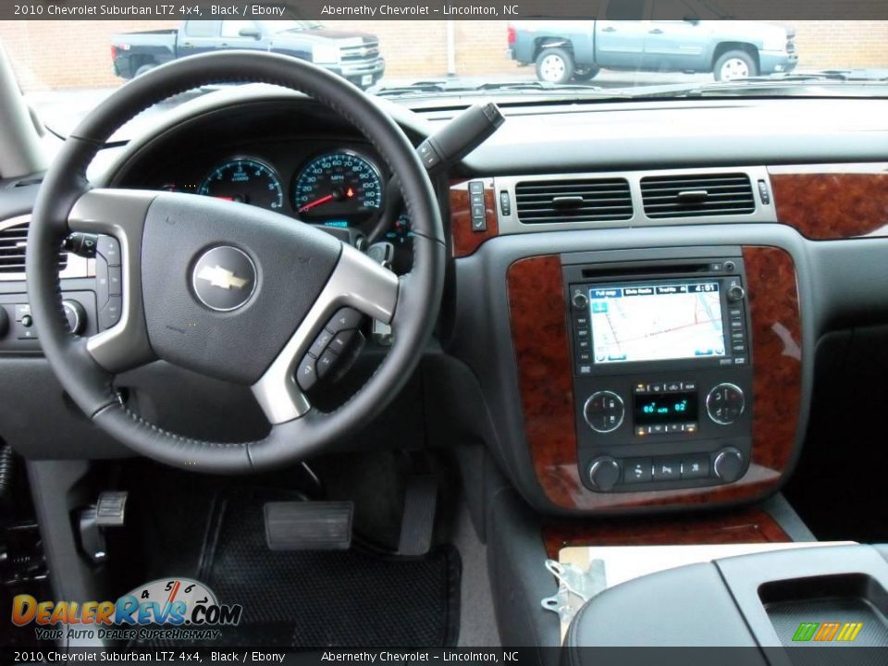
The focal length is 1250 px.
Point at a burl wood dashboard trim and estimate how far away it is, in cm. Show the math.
Pixel: (557, 383)
Edge pixels: (521, 386), (798, 380)
Span in pixels = √((798 − 521)² + (386 − 380)²) = 277 px
Actual span ≈ 31.9 cm
Distance from the camera = focal length × actual span / span in pixels = 1250 × 31.9 / 277 = 144.0 cm
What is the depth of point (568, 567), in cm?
140.0
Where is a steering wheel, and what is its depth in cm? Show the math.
Pixel: (229, 277)
Edge pixels: (30, 244), (437, 311)
Span in pixels = √((437 − 30)² + (311 − 244)²) = 412 px
Actual span ≈ 40.7 cm
Distance from the camera = focal length × actual span / span in pixels = 1250 × 40.7 / 412 = 123.5 cm
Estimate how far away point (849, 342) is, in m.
1.574
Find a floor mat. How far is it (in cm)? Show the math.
Pixel: (326, 587)
Edge pixels: (202, 561), (457, 617)
Span in pixels = √((457 − 202)² + (617 − 561)²) = 261 px
Actual span ≈ 36.0 cm
Distance from the camera = focal length × actual span / span in pixels = 1250 × 36.0 / 261 = 172.4 cm
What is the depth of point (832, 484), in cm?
174.9
